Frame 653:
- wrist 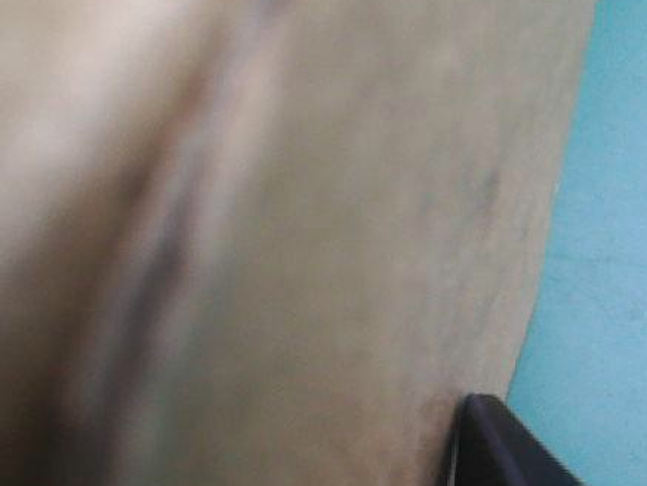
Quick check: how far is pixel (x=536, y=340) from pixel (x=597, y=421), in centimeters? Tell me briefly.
About 2.6 centimeters apart.
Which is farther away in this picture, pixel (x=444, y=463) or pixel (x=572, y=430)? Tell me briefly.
Pixel (x=572, y=430).
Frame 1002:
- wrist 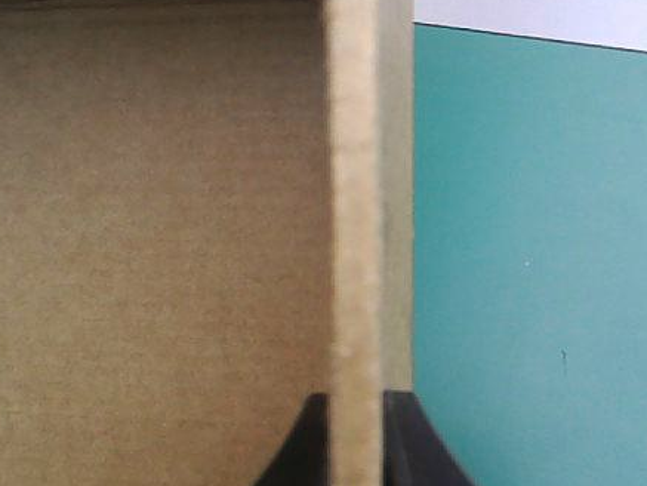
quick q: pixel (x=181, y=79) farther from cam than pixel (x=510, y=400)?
No.
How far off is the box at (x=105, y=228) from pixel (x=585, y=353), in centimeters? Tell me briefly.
Roughly 30.8 centimeters.
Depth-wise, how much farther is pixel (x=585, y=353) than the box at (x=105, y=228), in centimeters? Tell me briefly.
By about 22.7 centimeters.
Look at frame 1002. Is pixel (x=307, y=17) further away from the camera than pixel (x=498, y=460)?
No.
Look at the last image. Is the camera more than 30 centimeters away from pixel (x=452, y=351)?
Yes.
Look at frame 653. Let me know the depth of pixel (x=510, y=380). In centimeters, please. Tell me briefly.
18.4 centimeters from the camera.
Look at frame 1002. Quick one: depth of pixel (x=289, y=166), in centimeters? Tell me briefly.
Looks like 17.4 centimeters.
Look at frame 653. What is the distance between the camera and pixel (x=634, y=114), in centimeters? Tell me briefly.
The depth is 21.2 centimeters.
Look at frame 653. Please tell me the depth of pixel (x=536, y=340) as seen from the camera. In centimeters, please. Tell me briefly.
19.8 centimeters or so.
